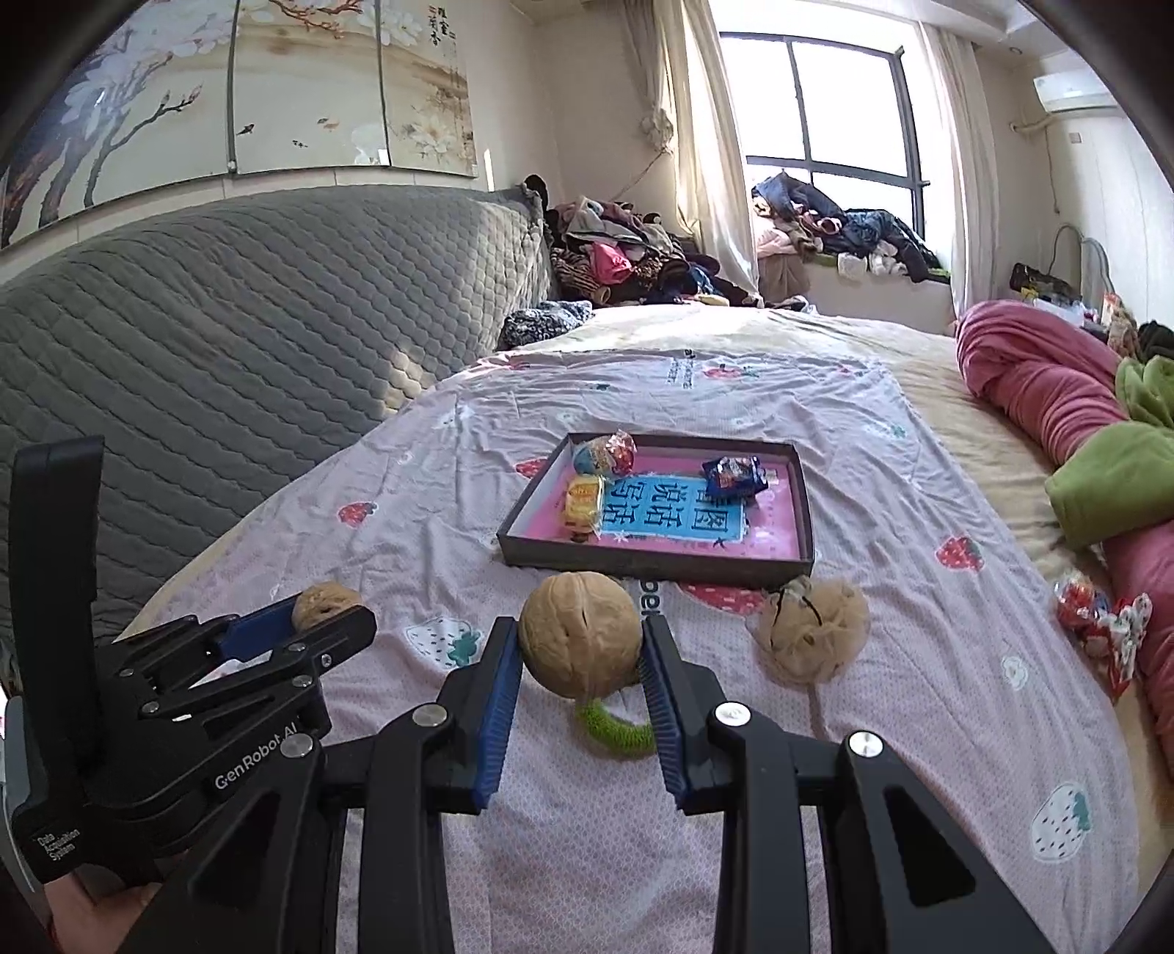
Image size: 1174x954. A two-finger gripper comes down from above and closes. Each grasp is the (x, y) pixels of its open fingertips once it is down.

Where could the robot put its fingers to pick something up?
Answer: [[558, 508], [611, 506]]

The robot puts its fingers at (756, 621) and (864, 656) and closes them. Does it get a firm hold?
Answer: Yes

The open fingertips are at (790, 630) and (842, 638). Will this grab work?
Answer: No

